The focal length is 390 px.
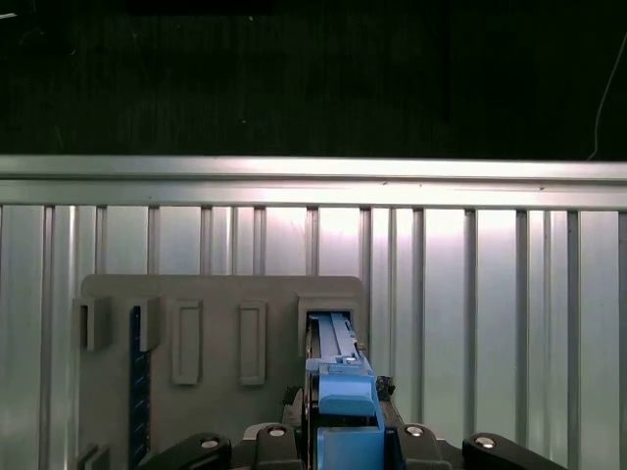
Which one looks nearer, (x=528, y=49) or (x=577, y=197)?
(x=577, y=197)

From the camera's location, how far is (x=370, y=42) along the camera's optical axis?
110.7 centimetres

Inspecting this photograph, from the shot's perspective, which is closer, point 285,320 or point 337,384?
point 337,384

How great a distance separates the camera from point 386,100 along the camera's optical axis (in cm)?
110.2

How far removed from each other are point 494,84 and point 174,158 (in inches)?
43.55

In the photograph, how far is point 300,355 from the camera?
0.901ft

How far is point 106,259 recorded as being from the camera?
28.8 cm

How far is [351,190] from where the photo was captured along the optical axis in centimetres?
29.2

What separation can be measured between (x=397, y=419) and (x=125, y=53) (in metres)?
1.27

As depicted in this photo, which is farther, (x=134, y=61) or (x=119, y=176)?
(x=134, y=61)

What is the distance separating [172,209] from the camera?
0.29 meters

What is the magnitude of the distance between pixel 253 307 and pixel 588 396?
261mm

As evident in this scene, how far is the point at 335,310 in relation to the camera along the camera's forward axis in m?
0.26

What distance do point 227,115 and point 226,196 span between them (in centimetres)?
88.4

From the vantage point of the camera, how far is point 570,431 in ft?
0.95

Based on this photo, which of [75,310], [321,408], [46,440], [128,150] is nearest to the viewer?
[321,408]

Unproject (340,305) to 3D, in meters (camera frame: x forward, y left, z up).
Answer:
(0.261, -0.019, -0.044)

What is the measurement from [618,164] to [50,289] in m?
0.44

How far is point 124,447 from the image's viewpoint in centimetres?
27.6

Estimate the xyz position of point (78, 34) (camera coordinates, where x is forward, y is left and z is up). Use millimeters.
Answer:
(1098, 668, 589)

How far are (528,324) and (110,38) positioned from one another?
127.0 centimetres

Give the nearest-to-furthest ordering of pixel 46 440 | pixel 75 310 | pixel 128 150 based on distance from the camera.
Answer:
pixel 75 310 → pixel 46 440 → pixel 128 150

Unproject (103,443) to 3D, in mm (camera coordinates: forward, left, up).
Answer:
(277, 151, -146)
